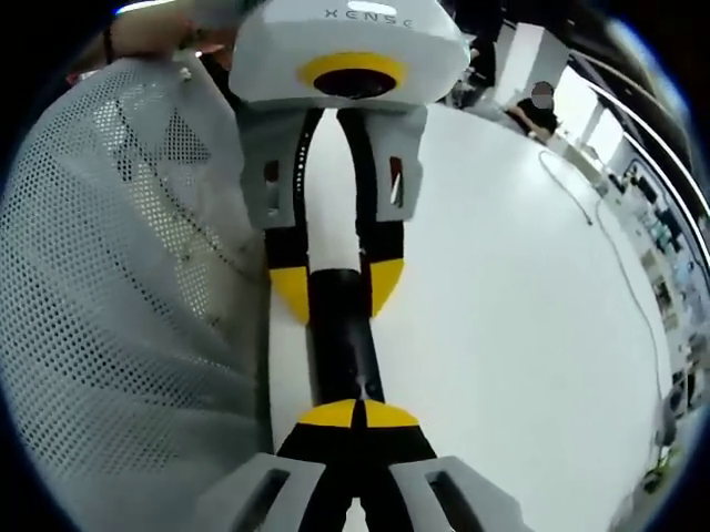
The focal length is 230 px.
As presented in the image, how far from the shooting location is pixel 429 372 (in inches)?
5.91

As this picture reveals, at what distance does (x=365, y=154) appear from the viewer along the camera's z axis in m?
0.104

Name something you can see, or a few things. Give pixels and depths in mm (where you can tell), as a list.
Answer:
- thin cable (621, 266)
- remote (342, 344): 142 mm

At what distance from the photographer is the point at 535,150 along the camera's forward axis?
50.8cm

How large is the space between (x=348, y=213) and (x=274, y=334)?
0.131 meters

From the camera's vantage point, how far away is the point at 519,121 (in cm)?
118.0

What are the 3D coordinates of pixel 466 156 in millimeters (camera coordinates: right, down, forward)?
(193, -225, 330)

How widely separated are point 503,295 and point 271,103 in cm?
22.6

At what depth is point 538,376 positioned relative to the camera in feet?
0.496

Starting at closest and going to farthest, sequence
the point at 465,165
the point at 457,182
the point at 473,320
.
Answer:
the point at 473,320, the point at 457,182, the point at 465,165

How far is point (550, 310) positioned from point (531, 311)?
3.6 cm

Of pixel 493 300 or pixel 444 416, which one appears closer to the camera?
pixel 444 416

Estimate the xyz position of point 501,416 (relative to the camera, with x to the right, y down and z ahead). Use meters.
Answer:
(0.112, 0.099, 0.134)

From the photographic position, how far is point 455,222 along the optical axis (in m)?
0.231

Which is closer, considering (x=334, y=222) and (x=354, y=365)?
(x=354, y=365)

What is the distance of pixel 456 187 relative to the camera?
0.268 meters

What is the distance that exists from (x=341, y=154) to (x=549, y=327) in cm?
32.2

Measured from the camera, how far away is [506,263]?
211 mm
